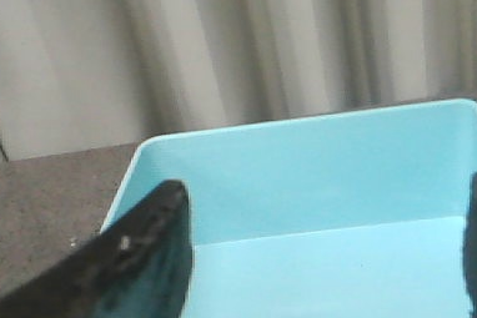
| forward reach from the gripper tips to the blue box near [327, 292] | 25 cm |
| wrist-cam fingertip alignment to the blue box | right: 1 cm; down: 22 cm |
